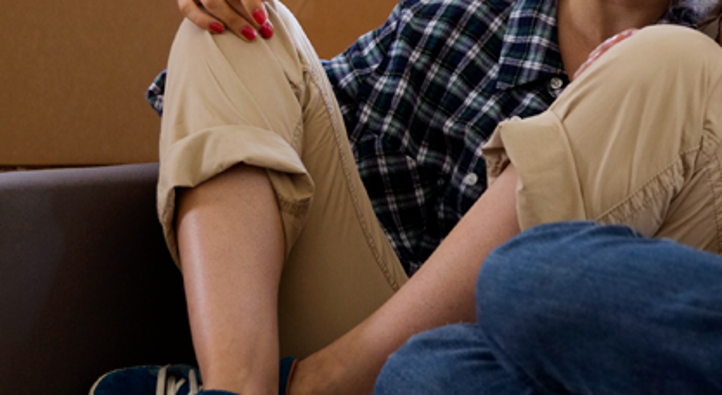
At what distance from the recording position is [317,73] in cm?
131

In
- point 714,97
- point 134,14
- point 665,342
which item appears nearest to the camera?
point 665,342

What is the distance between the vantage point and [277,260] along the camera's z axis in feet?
3.94

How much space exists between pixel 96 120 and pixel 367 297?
0.38m

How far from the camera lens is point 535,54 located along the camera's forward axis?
138cm

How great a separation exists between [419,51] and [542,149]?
1.23 feet

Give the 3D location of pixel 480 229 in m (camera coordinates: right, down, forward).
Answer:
(0.09, 0.02, 1.11)

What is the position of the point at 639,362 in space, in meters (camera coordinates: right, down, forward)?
(0.17, 0.10, 0.87)

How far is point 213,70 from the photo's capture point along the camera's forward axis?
1.24 m

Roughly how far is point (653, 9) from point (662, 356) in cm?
66

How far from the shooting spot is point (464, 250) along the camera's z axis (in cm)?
112

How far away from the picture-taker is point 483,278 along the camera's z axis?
97cm

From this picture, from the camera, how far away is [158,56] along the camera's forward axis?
1466 millimetres

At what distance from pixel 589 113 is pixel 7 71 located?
64 centimetres

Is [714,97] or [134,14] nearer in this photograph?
[714,97]

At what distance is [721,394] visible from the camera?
848 millimetres

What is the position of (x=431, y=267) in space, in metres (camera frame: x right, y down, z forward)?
(0.06, 0.06, 1.14)

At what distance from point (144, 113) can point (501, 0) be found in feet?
1.26

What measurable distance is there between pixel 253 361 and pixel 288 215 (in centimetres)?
15

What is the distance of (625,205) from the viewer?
107 centimetres

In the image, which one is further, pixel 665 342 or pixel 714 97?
pixel 714 97

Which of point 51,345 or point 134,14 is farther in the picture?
point 134,14

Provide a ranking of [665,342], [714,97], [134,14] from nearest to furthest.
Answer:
[665,342] < [714,97] < [134,14]
